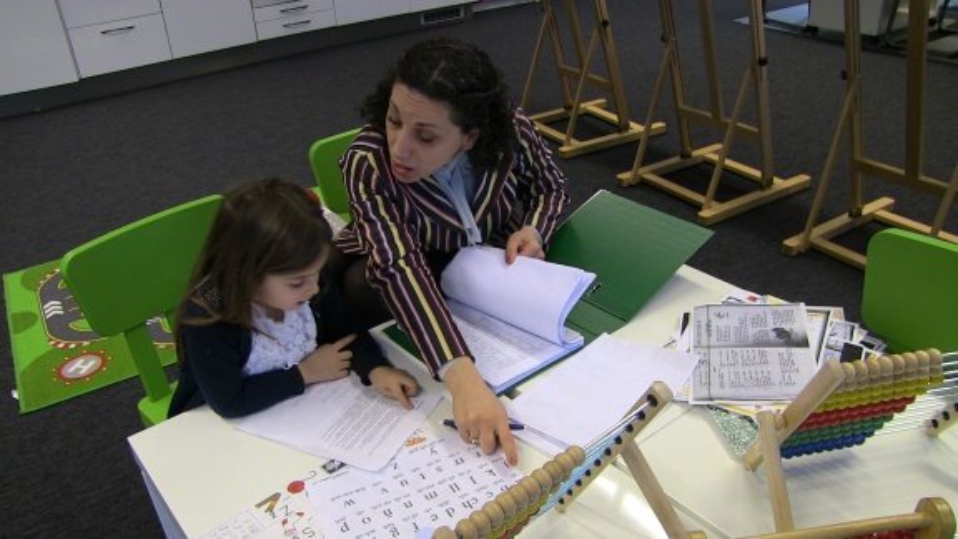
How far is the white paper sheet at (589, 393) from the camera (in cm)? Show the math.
Opposite edges: (524, 441), (673, 350)
Real span ≈ 25.8 cm
Apparent span = sqrt((673 - 524)^2 + (441 - 350)^2) = 175 px
Focal length ≈ 760 px
Distance from the camera = focal length * real span / apparent span = 760 * 25.8 / 175 = 112.0 cm
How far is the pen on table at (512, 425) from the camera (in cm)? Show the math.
Opposite edges: (442, 423), (524, 427)
Real span ≈ 11.3 cm
Apparent span = sqrt((524 - 442)^2 + (427 - 423)^2) = 82 px
Distance from the camera = focal length * real span / apparent span = 760 * 11.3 / 82 = 104.7 cm
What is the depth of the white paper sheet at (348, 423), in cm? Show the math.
Opposite edges: (230, 422), (439, 395)
Real span ≈ 30.4 cm
Apparent span = sqrt((439 - 230)^2 + (422 - 395)^2) = 211 px
Distance from the camera = focal length * real span / apparent span = 760 * 30.4 / 211 = 109.5 cm
